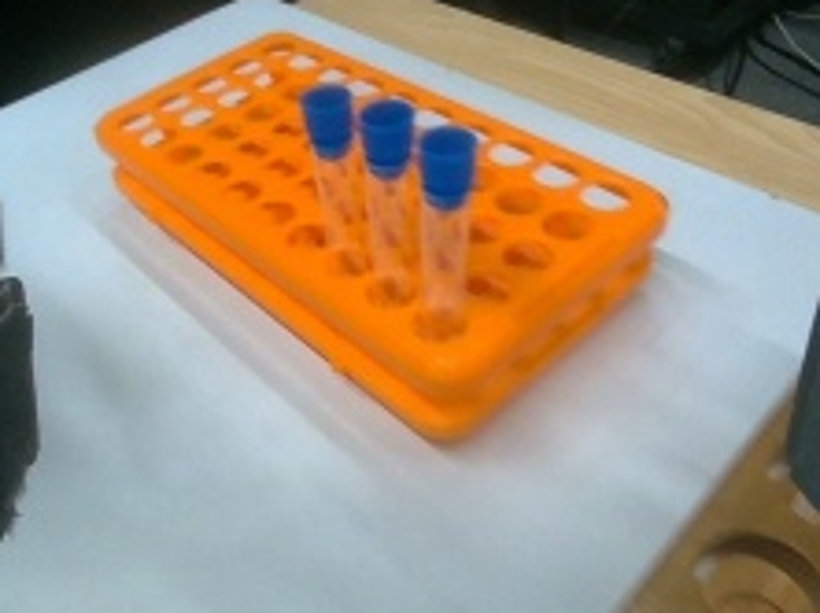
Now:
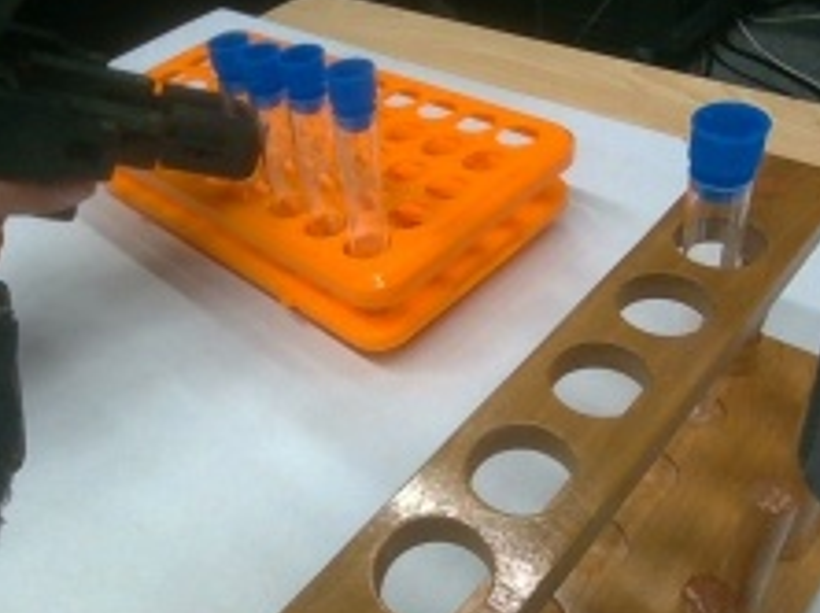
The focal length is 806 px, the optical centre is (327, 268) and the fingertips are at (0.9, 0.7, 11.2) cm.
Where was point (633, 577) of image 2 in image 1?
out of view
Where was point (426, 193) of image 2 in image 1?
[505, 260]
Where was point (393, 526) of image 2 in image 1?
out of view
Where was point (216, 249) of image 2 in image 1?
[255, 291]
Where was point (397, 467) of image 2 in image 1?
[456, 579]
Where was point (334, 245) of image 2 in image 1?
[402, 317]
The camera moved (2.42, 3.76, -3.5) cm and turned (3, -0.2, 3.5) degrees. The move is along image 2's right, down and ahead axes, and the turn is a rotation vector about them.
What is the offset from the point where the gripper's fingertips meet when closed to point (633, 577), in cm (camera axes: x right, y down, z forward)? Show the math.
In image 1: out of view, so can't triangulate
Depth ≈ 21.5 cm
Right of the camera = (x − centre x) × depth / focal length = (633 − 327) × 21.5 / 806 = 8.2 cm
Down from the camera = (y − centre y) × depth / focal length = (577 − 268) × 21.5 / 806 = 8.2 cm
From the fingertips = (right, down, depth) − fingertips = (8.2, 8.2, 21.5) − (0.9, 0.7, 11.2) = (7.3, 7.5, 10.3) cm
Between the fingers? no
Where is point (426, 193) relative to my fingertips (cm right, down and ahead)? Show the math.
In image 1: (505, 260)
Lens distortion: small
Corrected for the turn = (505, 260) rotated by (-3, 0.2, -3.5) degrees = (509, 291)
Disparity in y = 291 − 193 = 98 px
Pixels from centre = 291 − 268 = 23 px
Depth = (focal length × move down − pixels from centre × move ahead) / disparity = (806 × 3.76 − 23 × (-3.5)) / 98 = (3030.56 − (-80.5)) / 98 = 3111.06 / 98 = 31.7 cm
Right of the camera = (x − centre x) × depth / focal length = (426 − 327) × 31.7 / 806 = 3.9 cm
Down from the camera = (y − centre y) × depth / focal length = (193 − 268) × 31.7 / 806 = -2.9 cm
From the fingertips = (right, down, depth) − fingertips = (3.9, -2.9, 31.7) − (0.9, 0.7, 11.2) = (3.0, -3.6, 20.5) cm
Between the fingers? no
